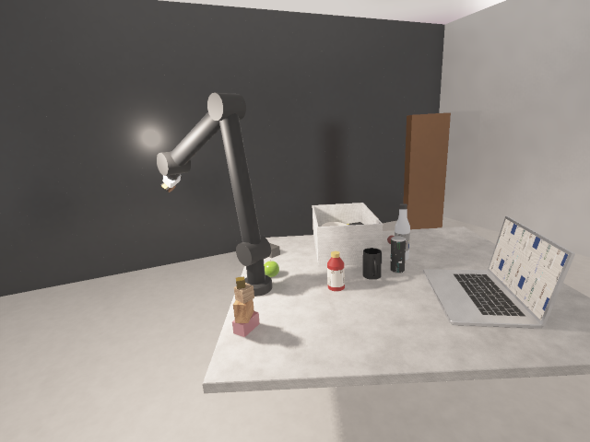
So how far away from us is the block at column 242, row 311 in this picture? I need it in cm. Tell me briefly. Approximately 86.8 cm.
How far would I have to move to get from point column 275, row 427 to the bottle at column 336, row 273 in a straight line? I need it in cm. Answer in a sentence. It comes to 90.0 cm.
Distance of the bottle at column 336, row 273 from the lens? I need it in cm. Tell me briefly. Roughly 108.2 cm from the viewpoint.
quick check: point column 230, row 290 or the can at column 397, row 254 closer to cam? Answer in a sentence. The can at column 397, row 254 is nearer the lens.
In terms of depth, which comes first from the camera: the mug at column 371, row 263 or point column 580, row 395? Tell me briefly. The mug at column 371, row 263, I think.
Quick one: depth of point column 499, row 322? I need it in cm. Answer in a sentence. It's about 86.2 cm away.
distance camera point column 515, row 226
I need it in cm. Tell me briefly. Around 103.2 cm.
